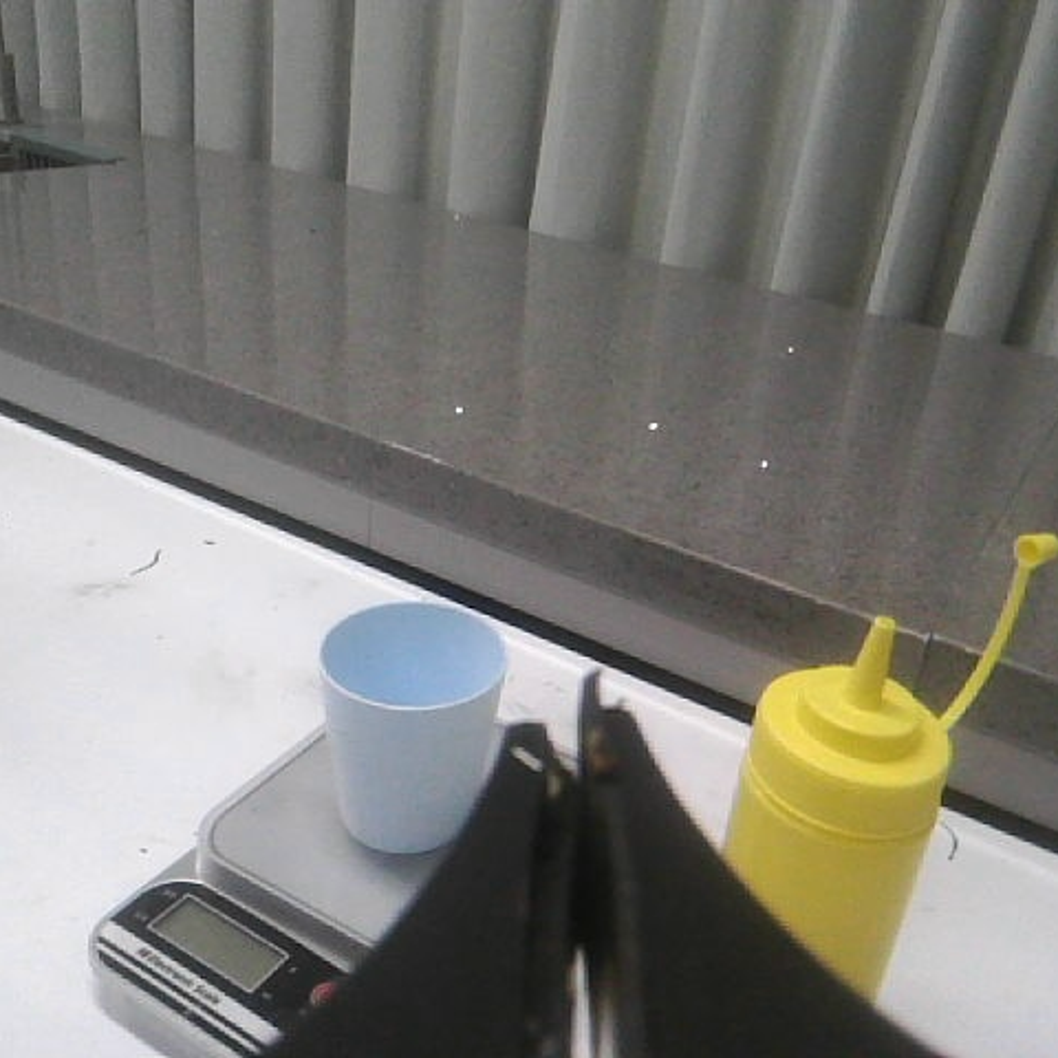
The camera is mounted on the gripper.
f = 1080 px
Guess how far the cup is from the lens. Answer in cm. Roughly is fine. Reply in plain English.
Somewhere near 46 cm.
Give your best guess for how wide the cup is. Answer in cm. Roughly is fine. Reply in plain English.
Close to 6 cm.
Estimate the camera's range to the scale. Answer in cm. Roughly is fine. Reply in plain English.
Estimated at 42 cm.
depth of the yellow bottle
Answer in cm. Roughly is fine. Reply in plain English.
About 33 cm from the camera.
